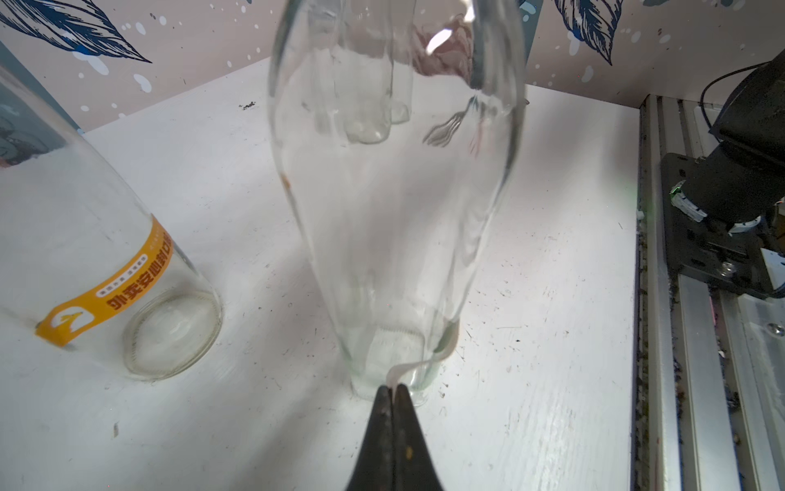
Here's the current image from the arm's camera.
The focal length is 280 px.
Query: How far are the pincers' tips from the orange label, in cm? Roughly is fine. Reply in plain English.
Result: Close to 15 centimeters.
